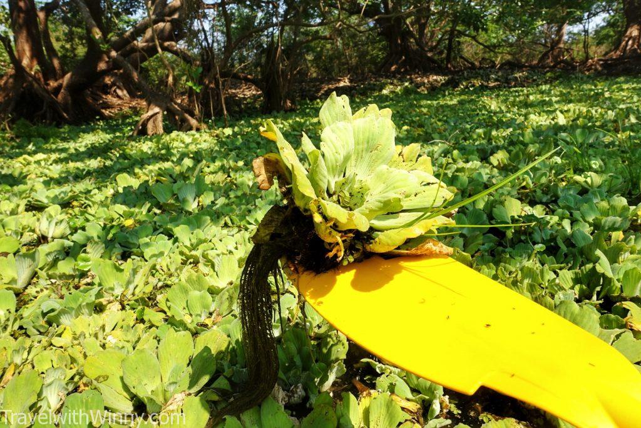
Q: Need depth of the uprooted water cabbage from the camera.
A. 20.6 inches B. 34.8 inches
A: A.
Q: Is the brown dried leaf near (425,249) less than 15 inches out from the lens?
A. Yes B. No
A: B.
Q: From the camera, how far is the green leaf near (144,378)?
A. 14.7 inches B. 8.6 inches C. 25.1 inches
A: C.
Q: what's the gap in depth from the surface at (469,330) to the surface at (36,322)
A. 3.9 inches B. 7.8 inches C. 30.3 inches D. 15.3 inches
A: D.
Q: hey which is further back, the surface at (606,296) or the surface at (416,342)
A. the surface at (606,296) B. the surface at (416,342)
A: A.
